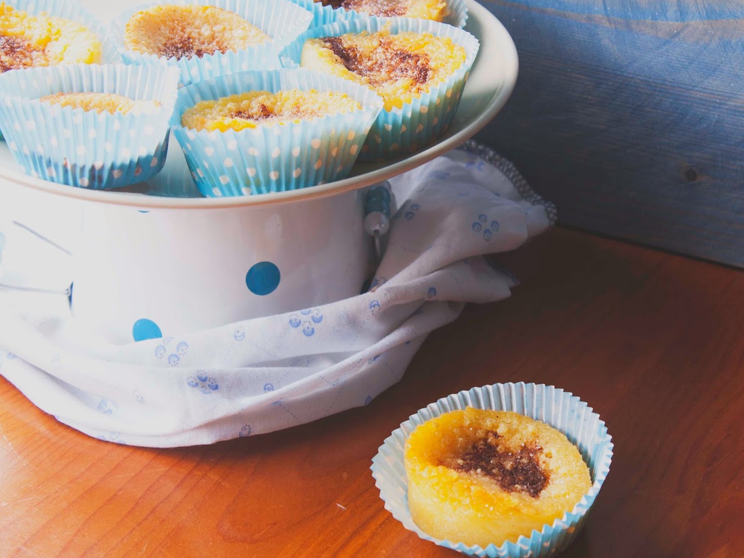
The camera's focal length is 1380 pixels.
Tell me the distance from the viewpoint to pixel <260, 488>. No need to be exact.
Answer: about 43 cm
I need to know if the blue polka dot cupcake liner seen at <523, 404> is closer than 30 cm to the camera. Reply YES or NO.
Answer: NO
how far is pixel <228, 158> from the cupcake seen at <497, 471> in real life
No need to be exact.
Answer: about 12 cm
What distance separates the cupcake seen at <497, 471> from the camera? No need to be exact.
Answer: about 40 cm
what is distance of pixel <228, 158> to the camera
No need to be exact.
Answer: about 42 cm
